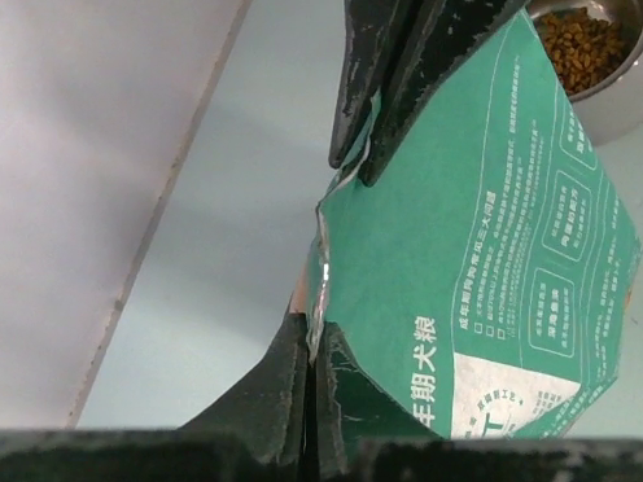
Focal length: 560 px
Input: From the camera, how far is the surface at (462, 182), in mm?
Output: 182 millimetres.
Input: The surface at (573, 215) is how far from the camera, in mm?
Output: 217 millimetres.
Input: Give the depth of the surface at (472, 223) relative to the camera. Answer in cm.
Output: 18.4 centimetres.
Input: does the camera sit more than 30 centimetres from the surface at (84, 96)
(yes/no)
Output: Yes.
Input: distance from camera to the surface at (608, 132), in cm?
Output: 42.3 centimetres.
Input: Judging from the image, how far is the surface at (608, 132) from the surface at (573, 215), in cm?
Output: 24.9 centimetres.
